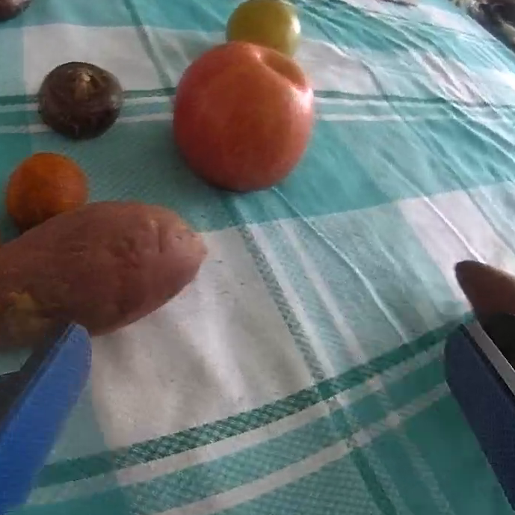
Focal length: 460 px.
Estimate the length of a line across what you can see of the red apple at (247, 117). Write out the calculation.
Physical size ~ 6.1 cm
Edge pixels: (175, 100), (310, 133)
Apparent size = sqrt((310 - 175)**2 + (133 - 100)**2) = 139 px
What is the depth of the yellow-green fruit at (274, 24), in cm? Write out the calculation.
Physical size ~ 4.5 cm
Edge pixels: (232, 14), (300, 31)
Apparent size = sqrt((300 - 232)**2 + (31 - 14)**2) = 70 px
Distance from the camera = focal length * physical size / apparent size = 460 * 4.5 / 70 = 29.6 cm
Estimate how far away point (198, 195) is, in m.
0.204
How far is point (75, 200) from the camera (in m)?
0.154
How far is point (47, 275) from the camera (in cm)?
11.7
